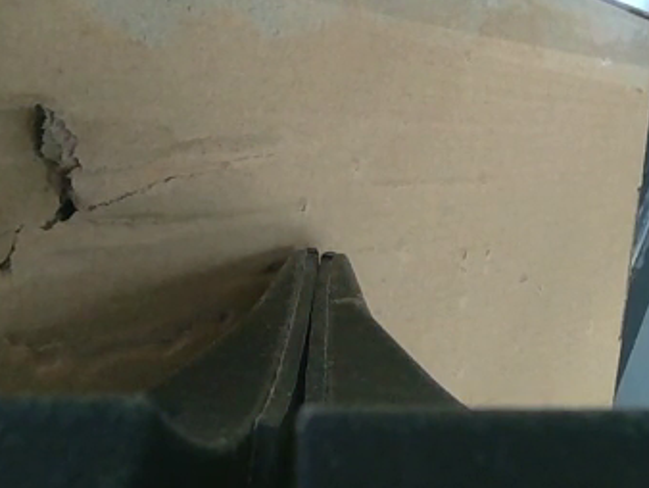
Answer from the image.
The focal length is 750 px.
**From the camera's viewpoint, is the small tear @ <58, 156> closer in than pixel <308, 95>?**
yes

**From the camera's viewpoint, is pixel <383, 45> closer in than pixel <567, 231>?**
yes

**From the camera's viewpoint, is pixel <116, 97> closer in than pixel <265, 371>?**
no

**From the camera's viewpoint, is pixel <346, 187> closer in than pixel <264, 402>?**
no

